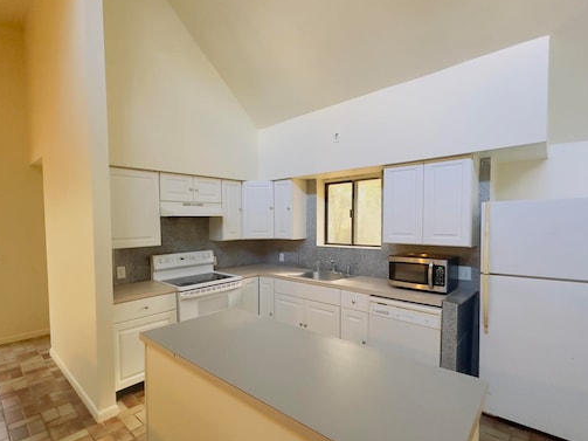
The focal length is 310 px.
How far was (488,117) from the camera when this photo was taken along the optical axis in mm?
2406

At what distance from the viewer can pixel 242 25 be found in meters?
3.11

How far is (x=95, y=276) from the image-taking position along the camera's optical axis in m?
2.25

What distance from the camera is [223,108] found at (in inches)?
148

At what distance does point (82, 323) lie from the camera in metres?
2.52

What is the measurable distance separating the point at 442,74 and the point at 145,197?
9.50 feet

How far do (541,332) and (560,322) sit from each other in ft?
0.43

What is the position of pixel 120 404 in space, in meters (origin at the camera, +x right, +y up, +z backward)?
(-1.45, -1.55, -2.50)

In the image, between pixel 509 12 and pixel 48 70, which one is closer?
pixel 509 12

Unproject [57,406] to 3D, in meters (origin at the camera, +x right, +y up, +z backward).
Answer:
(-1.95, -1.54, -2.46)

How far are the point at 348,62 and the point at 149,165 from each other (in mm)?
2140

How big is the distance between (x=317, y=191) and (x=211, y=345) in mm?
2868

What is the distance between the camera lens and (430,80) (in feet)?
8.89

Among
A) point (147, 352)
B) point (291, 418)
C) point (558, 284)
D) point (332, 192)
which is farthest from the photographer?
point (332, 192)

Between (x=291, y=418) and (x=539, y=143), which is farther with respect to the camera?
(x=539, y=143)

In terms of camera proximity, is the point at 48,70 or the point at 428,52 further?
the point at 48,70

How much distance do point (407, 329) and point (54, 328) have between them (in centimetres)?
367

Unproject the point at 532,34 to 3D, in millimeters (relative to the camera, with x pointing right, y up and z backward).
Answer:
(1643, 1273, -2193)

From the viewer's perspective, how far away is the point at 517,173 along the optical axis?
2.80 meters

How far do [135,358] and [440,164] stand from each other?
315 centimetres

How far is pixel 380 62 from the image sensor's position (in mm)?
2799

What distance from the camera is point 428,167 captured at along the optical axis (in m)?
2.76

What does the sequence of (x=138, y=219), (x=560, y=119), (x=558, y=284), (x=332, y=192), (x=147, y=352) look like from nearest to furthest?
(x=147, y=352)
(x=558, y=284)
(x=560, y=119)
(x=138, y=219)
(x=332, y=192)
